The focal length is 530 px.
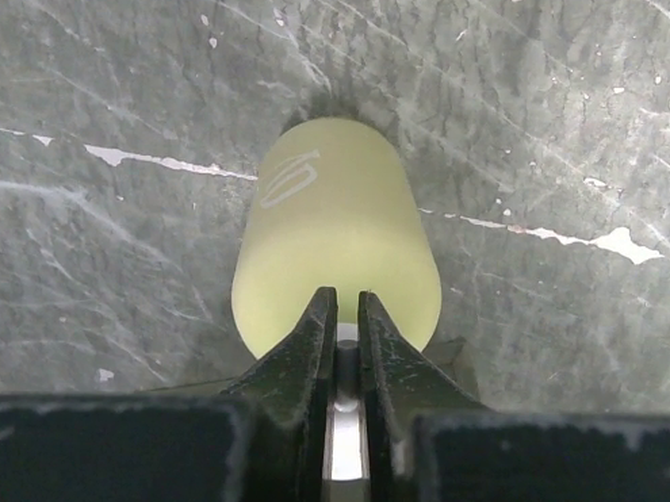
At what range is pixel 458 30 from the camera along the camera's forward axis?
24.1 cm

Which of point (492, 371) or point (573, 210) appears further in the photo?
point (492, 371)

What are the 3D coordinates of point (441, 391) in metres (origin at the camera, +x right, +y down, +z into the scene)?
(0.017, 0.022, 0.082)

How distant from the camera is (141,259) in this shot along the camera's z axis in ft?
1.10

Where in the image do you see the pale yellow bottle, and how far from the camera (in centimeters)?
(337,229), 16.7 centimeters

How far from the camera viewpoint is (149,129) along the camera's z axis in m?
0.29

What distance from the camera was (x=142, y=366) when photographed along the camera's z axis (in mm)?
385

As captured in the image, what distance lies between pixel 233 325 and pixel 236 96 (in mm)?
154

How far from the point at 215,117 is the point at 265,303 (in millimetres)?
139

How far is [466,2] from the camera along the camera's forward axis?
9.22 inches

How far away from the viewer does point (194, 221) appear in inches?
12.38

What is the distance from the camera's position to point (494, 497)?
3.5 centimetres

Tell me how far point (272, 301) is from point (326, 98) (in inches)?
5.12

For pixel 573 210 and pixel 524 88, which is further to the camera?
pixel 573 210

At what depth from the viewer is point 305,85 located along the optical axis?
264 millimetres

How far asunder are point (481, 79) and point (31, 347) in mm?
353

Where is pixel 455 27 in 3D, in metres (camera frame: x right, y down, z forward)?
(0.056, -0.104, 0.241)

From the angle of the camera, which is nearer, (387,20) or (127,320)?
(387,20)
